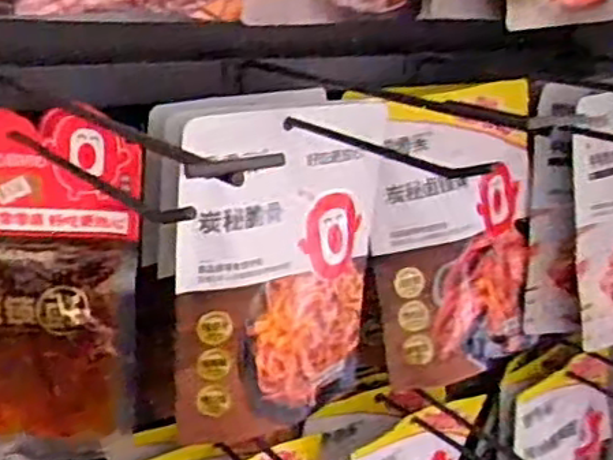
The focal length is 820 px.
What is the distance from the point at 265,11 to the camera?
53.2 cm

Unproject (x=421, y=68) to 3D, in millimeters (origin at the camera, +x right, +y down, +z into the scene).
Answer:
(91, -130, 679)

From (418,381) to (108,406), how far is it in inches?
11.23

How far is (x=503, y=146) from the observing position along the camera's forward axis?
2.340ft

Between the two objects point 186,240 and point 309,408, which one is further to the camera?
point 309,408

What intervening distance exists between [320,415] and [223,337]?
0.822 ft

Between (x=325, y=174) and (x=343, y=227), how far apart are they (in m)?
0.048

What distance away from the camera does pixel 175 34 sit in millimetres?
552

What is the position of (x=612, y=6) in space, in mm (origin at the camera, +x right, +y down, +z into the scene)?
(232, -171, 661)

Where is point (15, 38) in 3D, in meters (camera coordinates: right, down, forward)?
(-0.181, -0.119, 0.498)

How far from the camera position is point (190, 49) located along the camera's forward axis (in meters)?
0.565

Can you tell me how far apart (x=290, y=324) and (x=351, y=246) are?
81mm

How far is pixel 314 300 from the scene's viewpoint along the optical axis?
622mm

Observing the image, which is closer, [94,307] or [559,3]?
[94,307]

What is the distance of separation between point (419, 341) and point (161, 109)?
1.014ft

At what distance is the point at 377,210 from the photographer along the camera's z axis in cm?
65.9

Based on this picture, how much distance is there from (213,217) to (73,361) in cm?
13.8

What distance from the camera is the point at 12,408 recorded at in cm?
54.5

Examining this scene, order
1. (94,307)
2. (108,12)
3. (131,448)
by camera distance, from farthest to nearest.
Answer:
(131,448) → (94,307) → (108,12)

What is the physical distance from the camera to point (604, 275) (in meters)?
0.776

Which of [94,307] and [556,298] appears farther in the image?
[556,298]

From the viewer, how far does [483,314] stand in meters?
0.746

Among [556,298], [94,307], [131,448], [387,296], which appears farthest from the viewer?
[556,298]
